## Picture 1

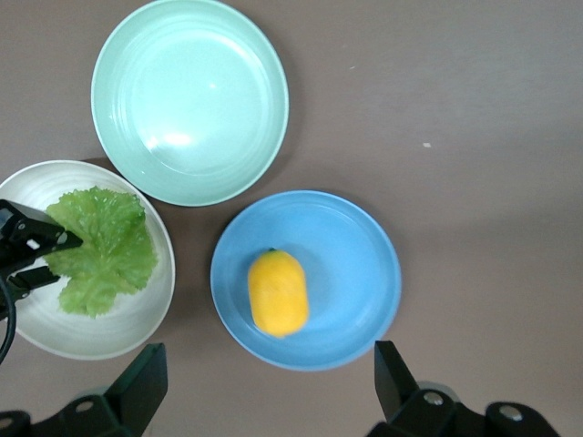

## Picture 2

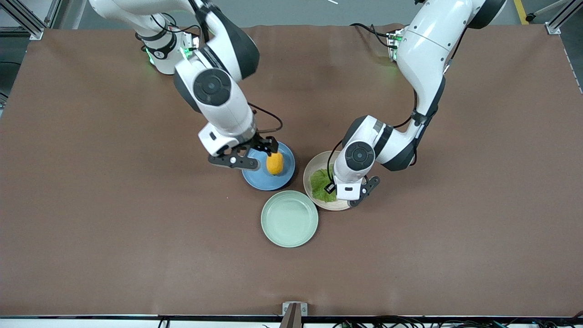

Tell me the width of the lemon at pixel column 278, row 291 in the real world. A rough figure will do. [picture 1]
approx. 5 centimetres
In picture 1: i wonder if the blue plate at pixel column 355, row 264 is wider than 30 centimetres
no
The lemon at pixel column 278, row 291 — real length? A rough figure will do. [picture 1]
approx. 8 centimetres
